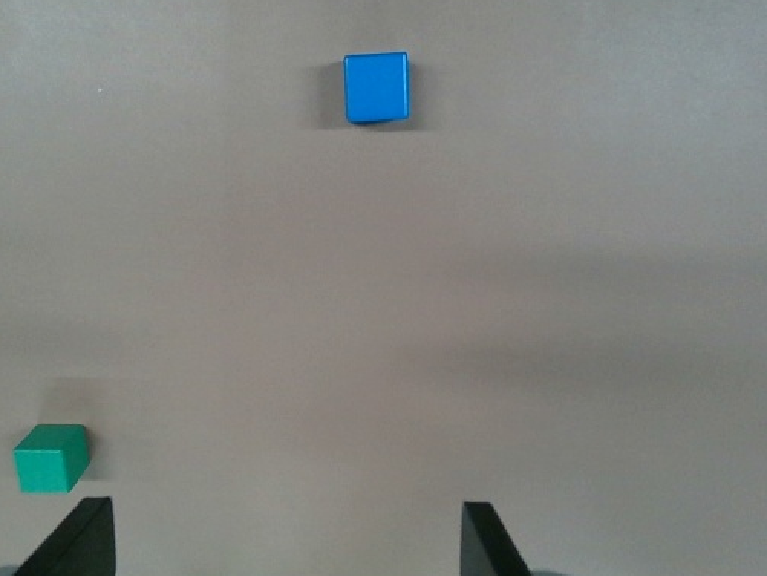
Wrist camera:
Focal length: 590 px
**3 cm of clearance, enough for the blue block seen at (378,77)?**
no

